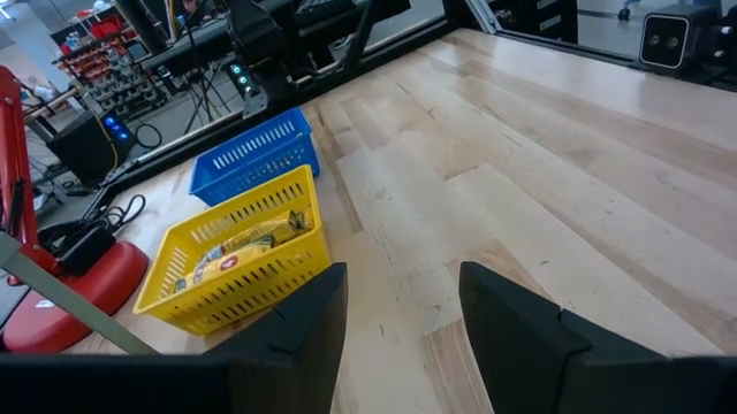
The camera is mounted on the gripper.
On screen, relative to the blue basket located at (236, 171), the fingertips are lower.
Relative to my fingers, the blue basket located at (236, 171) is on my left.
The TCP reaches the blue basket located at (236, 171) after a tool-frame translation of 6.3 inches left, 1.7 inches down and 11.8 inches forward.
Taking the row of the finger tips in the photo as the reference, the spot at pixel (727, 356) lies below it.
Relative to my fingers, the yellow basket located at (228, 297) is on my left.
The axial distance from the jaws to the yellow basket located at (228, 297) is 5.9 inches.
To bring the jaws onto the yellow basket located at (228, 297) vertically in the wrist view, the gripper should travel 4.1 inches down.
